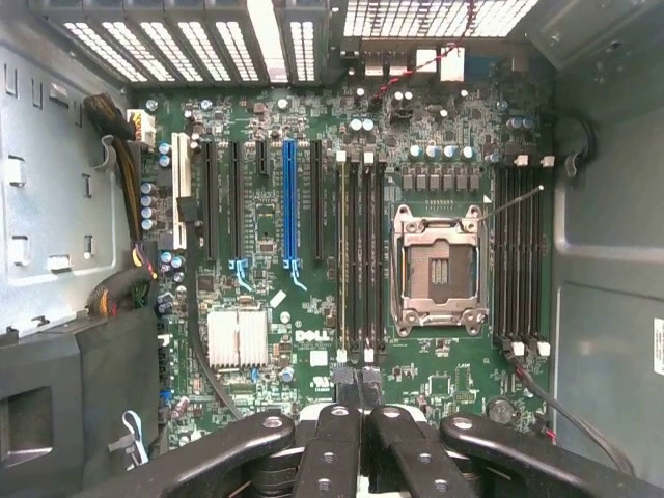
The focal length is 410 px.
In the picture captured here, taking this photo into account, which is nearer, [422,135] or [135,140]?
[135,140]

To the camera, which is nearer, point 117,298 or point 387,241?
point 117,298

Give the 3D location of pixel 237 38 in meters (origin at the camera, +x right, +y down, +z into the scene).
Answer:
(-0.055, -0.127, 0.238)

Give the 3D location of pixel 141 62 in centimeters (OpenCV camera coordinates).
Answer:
(-12.6, -12.8, 27.0)

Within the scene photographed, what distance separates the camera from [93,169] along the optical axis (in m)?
0.267

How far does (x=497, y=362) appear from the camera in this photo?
0.331 m

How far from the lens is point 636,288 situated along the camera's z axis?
0.244 m

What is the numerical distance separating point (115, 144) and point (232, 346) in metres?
0.168

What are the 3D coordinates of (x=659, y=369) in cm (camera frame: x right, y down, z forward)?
(18.5, 6.5, 22.8)

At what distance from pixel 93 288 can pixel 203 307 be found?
82 mm

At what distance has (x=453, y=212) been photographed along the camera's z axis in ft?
1.061

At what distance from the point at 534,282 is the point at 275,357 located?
8.47 inches

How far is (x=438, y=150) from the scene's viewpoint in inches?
12.62

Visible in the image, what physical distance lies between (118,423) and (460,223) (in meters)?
0.271

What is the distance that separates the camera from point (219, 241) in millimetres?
320

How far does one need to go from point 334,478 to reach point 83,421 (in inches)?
7.40

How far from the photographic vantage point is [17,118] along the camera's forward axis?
198 mm

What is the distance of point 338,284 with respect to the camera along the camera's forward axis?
322mm

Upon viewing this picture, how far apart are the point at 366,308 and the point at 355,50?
0.191 m

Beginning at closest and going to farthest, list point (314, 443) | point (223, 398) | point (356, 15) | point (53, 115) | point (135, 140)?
1. point (314, 443)
2. point (53, 115)
3. point (356, 15)
4. point (135, 140)
5. point (223, 398)

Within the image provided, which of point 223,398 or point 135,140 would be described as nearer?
point 135,140

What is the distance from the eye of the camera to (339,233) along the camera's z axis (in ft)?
1.049

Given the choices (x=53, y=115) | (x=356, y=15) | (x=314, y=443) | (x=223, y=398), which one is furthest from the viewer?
(x=223, y=398)
